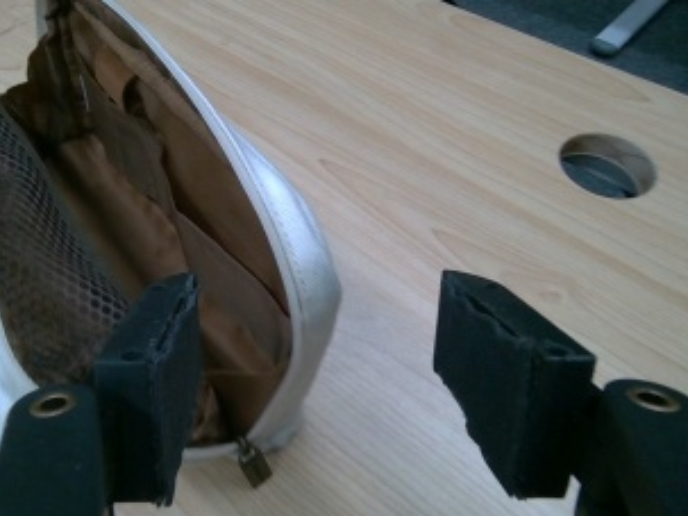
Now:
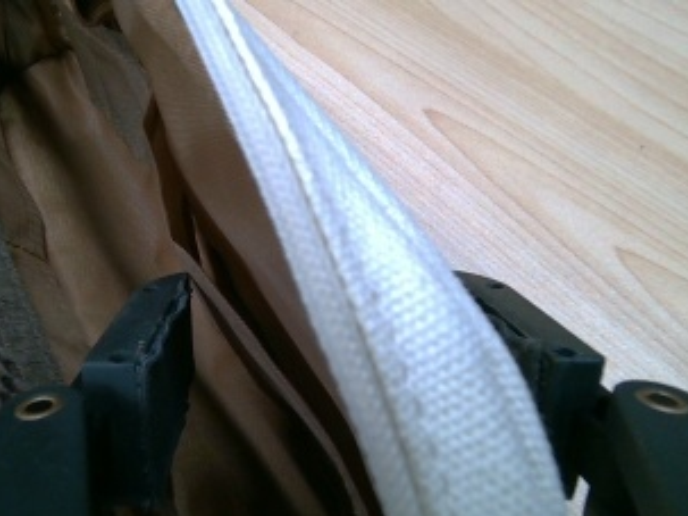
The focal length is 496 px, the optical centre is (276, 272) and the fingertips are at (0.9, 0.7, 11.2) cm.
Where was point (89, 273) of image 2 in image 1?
[113, 268]
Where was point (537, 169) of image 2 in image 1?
[387, 190]
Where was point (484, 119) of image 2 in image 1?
[356, 163]
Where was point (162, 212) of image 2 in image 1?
[163, 221]
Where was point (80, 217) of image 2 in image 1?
[101, 234]
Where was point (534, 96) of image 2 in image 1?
[384, 149]
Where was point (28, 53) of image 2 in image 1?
[62, 135]
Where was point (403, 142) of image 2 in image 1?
[306, 178]
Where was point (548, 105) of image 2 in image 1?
[392, 154]
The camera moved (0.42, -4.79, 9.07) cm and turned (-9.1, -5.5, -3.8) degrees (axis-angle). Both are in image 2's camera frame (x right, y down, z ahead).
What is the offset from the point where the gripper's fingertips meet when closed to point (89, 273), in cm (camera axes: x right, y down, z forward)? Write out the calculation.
Same point in image 1: (113, 268)
Lens distortion: small
With the camera's turn undone = (113, 268) rotated by (9.1, 5.5, 3.8) degrees = (165, 180)
Disparity in y = 180 - 273 = -93 px
Pixels from centre = 180 - 272 = -92 px
Depth = (focal length × move down - pixels from centre × move ahead) / disparity = (496 × (-4.79) - (-92) × 9.07) / (-93) = (-2375.84 - (-834.44)) / (-93) = -1541.4 / (-93) = 16.6 cm
Right of the camera = (x - centre x) × depth / focal length = (89 - 276) × 16.6 / 496 = -6.3 cm
Down from the camera = (y - centre y) × depth / focal length = (273 - 272) × 16.6 / 496 = 0.0 cm
Offset = (right, down, depth) - fingertips = (-6.3, 0.0, 16.6) - (0.9, 0.7, 11.2) = (-7.2, -0.7, 5.4) cm
Would the fingertips close on that exact spot? no
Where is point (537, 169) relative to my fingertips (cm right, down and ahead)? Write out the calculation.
Same point in image 1: (387, 190)
Lens distortion: small
With the camera's turn undone = (387, 190) rotated by (9.1, 5.5, 3.8) degrees = (452, 112)
Disparity in x = 452 - 537 = -85 px
Pixels from centre = 452 - 276 = 176 px
Depth = (focal length × move right - pixels from centre × move ahead) / disparity = (496 × 0.42 - 176 × 9.07) / (-85) = (208.32 - 1596.32) / (-85) = -1388 / (-85) = 16.3 cm
Right of the camera = (x - centre x) × depth / focal length = (537 - 276) × 16.3 / 496 = 8.6 cm
Down from the camera = (y - centre y) × depth / focal length = (169 - 272) × 16.3 / 496 = -3.4 cm
Offset = (right, down, depth) - fingertips = (8.6, -3.4, 16.3) - (0.9, 0.7, 11.2) = (7.7, -4.1, 5.1) cm
Would the fingertips close on that exact spot? no
